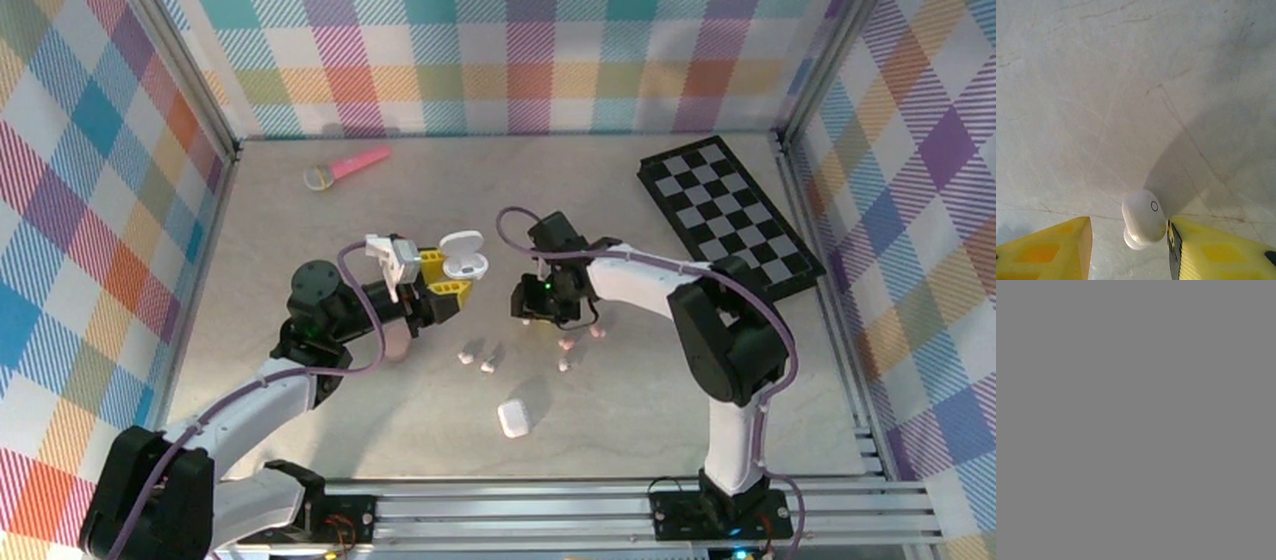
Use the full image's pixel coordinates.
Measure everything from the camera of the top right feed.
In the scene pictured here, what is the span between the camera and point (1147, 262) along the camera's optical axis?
11.1cm

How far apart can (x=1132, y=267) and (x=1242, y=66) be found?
101 mm

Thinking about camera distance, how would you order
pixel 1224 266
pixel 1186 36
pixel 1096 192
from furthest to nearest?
1. pixel 1096 192
2. pixel 1186 36
3. pixel 1224 266

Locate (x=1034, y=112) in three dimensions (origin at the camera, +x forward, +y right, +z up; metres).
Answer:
(0.113, -0.050, 0.014)

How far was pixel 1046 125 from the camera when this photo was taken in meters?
0.112

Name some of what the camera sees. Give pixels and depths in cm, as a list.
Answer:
- small white earbud [1144,222]: 8.9 cm

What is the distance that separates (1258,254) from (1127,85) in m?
0.069

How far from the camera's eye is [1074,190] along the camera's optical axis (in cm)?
11.6

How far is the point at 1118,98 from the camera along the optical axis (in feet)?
0.309

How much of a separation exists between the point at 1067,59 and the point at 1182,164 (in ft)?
0.211

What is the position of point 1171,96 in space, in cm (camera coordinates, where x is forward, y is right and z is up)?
(8.6, 1.3, 1.6)

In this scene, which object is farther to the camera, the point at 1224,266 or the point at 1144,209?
the point at 1144,209

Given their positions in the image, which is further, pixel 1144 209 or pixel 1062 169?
pixel 1062 169

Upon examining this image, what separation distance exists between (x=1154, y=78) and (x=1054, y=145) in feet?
0.196

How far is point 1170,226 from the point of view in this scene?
85 mm

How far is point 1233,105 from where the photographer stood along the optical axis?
0.259 ft

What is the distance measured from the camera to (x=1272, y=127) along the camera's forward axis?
7.6 cm

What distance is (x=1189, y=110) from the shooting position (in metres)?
0.085
